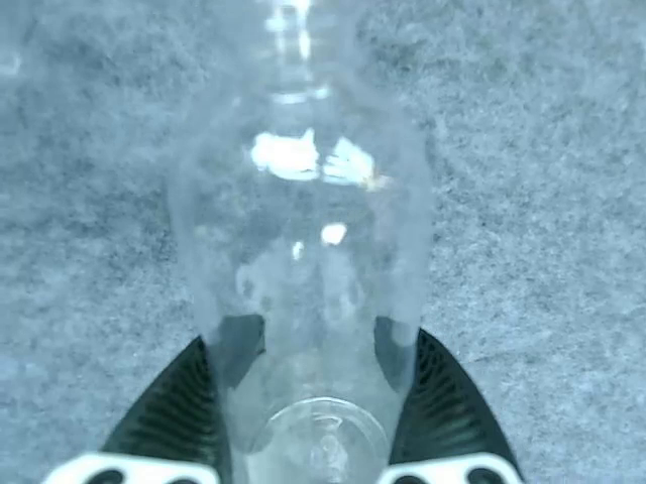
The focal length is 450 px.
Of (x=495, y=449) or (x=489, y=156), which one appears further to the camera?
(x=489, y=156)

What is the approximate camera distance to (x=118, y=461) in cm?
7.9

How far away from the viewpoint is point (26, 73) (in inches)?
5.08

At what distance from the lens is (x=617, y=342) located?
157 mm

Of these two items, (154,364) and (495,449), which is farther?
(154,364)

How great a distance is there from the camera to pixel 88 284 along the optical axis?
141 mm

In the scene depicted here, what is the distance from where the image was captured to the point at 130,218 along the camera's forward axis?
0.138 meters

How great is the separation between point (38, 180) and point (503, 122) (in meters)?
0.141

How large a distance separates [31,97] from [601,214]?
0.178 meters

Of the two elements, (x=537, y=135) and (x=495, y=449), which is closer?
(x=495, y=449)

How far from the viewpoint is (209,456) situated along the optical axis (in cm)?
9.1

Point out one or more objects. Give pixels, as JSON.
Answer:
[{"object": "clear bottle", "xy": [302, 202]}]

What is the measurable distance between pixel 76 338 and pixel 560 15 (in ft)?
0.588

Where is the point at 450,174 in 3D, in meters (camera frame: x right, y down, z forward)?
(0.037, -0.021, 0.143)

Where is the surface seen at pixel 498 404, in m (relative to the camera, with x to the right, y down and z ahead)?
(0.057, 0.056, 0.159)

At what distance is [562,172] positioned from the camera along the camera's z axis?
0.477 ft

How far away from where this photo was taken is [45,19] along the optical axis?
0.127 meters

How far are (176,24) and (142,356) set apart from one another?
0.101 m
